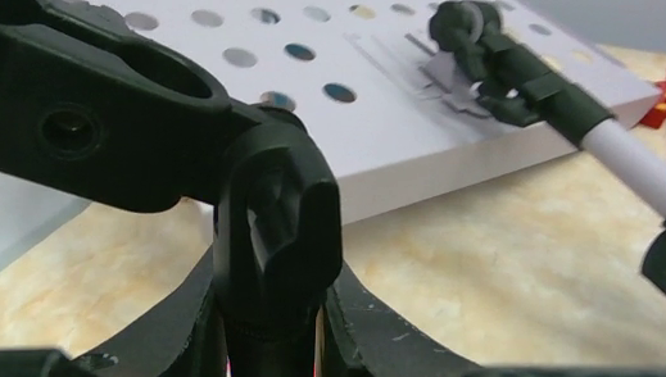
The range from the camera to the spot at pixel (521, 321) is 32 cm.
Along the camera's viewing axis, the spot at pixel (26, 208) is 38 cm out.
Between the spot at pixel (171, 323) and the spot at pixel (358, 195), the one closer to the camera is the spot at pixel (171, 323).
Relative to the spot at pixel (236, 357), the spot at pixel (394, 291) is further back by 23 cm.
